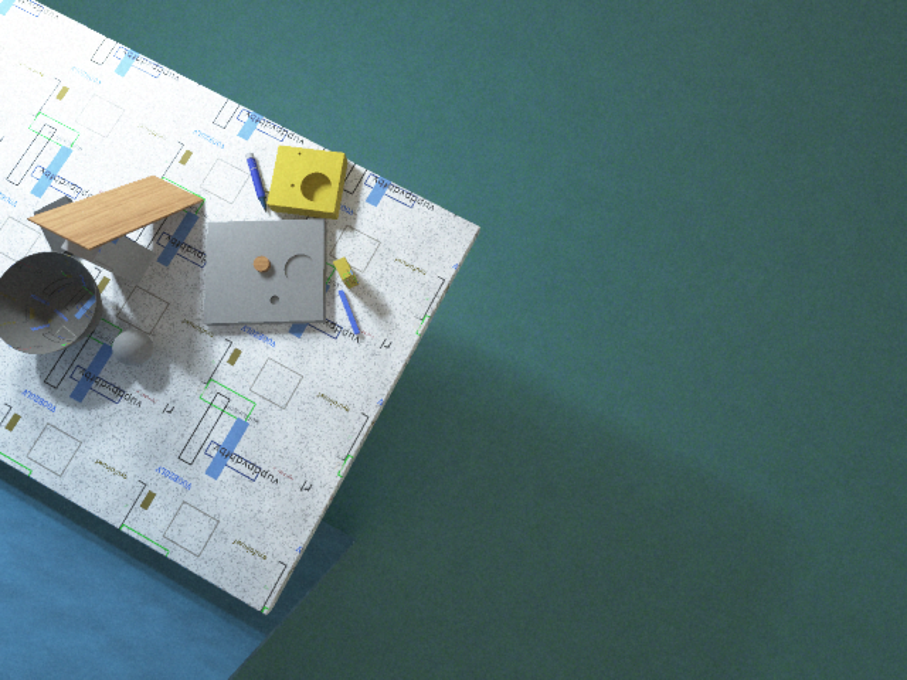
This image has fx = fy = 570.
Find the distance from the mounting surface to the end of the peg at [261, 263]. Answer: 1.0 centimetres.
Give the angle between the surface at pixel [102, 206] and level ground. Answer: 47°.
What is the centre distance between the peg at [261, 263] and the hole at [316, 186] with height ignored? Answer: 15.5 centimetres.
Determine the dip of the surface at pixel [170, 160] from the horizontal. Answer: 0°.
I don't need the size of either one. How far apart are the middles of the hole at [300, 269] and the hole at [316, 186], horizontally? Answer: 13.9 centimetres.
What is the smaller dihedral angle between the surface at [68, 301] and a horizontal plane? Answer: 0°.
